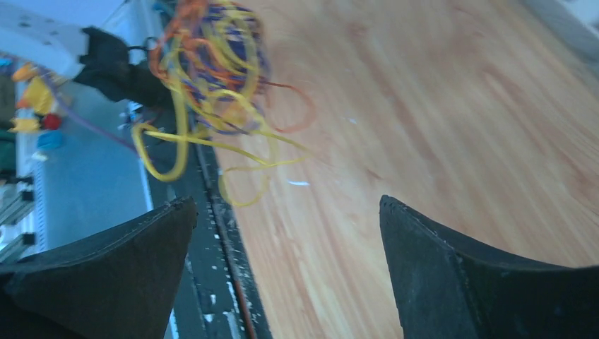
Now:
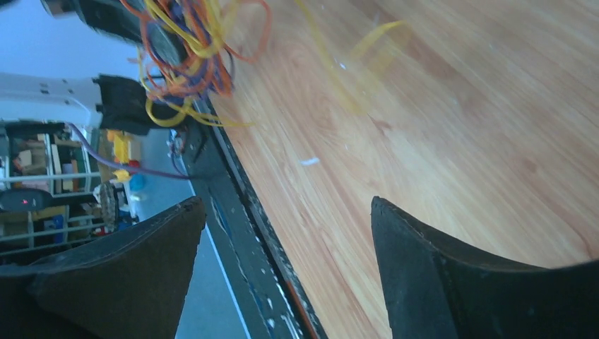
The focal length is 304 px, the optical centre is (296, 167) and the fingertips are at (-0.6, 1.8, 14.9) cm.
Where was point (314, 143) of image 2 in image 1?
[308, 169]
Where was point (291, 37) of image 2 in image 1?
[309, 77]
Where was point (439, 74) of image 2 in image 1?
[423, 155]
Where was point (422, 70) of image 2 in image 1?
[413, 148]
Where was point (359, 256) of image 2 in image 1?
[324, 270]
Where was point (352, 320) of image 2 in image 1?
[302, 322]
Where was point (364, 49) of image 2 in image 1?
[373, 115]
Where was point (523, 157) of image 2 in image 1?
[464, 225]
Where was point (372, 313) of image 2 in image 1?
[324, 317]
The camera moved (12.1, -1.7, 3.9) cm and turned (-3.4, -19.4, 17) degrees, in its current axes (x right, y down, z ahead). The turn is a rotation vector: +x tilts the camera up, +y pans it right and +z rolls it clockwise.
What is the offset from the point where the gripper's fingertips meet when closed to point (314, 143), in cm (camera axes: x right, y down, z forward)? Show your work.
In image 1: (308, 169)
Lens distortion: small
With the camera's turn undone = (308, 169) rotated by (3.4, 19.4, -17) degrees = (413, 131)
Shift in x = 413 - 314 = 99 px
Pixels from centre = 413 - 296 = 117 px
Depth = (focal length × move right - pixels from centre × move ahead) / shift = (304 × 12.1 - 117 × 3.9) / 99 = (3678.4 - 456.3) / 99 = 3222.1 / 99 = 32.5 cm
Right of the camera = (x - centre x) × depth / focal length = (314 - 296) × 32.5 / 304 = 1.9 cm
Down from the camera = (y - centre y) × depth / focal length = (143 - 167) × 32.5 / 304 = -2.6 cm
From the fingertips = (right, down, depth) - fingertips = (1.9, -2.6, 32.5) - (-0.6, 1.8, 14.9) = (2.5, -4.4, 17.6) cm
Is that point where the fingertips would close? no
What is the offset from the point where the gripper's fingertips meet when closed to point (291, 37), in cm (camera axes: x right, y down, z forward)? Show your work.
In image 1: (309, 77)
Lens distortion: small
With the camera's turn undone = (309, 77) rotated by (3.4, 19.4, -17) degrees = (384, 35)
Shift in x = 384 - 291 = 93 px
Pixels from centre = 384 - 296 = 88 px
Depth = (focal length × move right - pixels from centre × move ahead) / shift = (304 × 12.1 - 88 × 3.9) / 93 = (3678.4 - 343.2) / 93 = 3335.2 / 93 = 35.9 cm
Right of the camera = (x - centre x) × depth / focal length = (291 - 296) × 35.9 / 304 = -0.6 cm
Down from the camera = (y - centre y) × depth / focal length = (37 - 167) × 35.9 / 304 = -15.4 cm
From the fingertips = (right, down, depth) - fingertips = (-0.6, -15.4, 35.9) - (-0.6, 1.8, 14.9) = (0.0, -17.2, 21.0) cm
Is that point where the fingertips would close? no
